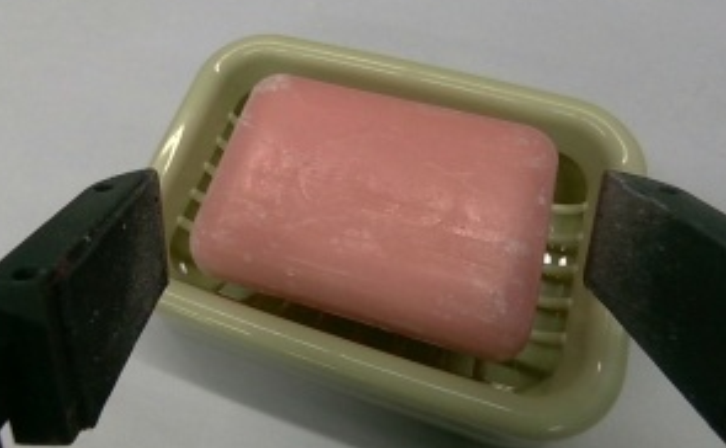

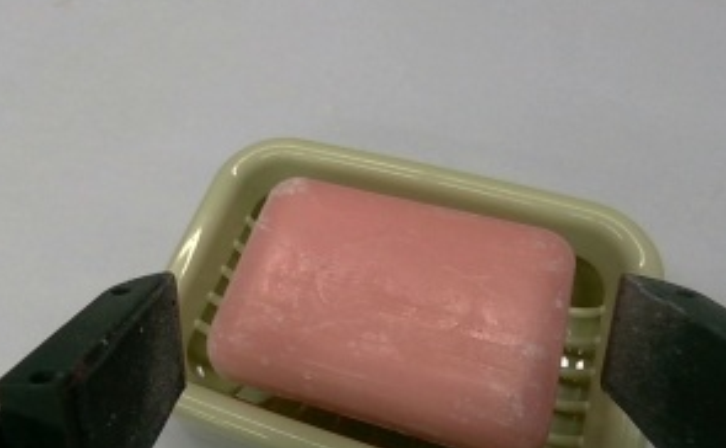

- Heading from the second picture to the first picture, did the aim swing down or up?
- Down.
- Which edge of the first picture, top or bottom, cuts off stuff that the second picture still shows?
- Top.
